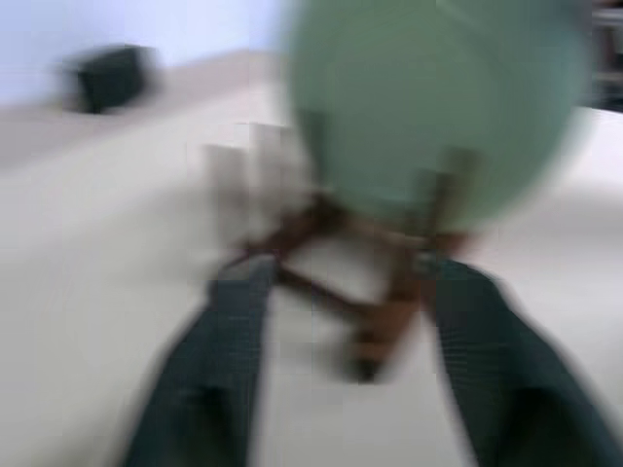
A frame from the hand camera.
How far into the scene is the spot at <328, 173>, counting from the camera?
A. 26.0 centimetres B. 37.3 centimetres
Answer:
A.
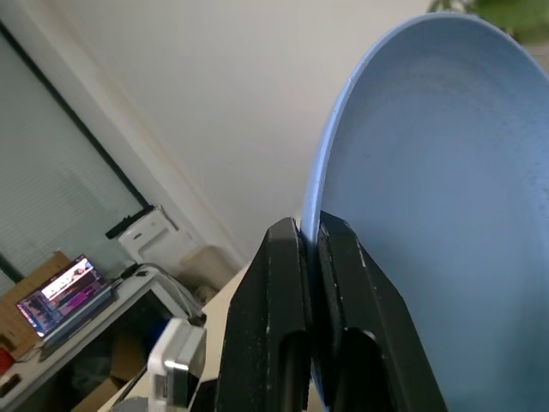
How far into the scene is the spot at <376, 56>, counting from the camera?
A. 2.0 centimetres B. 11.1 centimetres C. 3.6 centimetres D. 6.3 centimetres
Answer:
B.
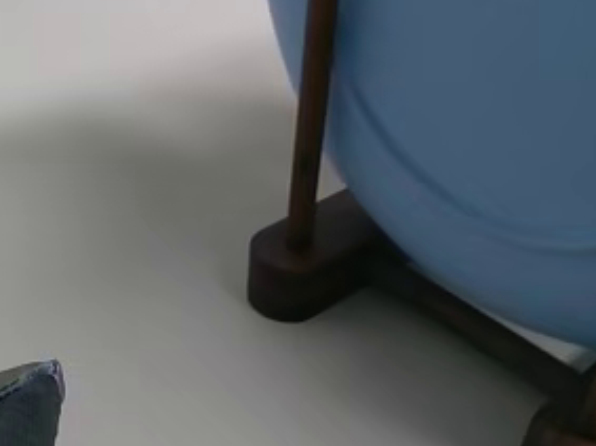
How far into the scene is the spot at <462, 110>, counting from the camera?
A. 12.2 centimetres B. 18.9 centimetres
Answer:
B.
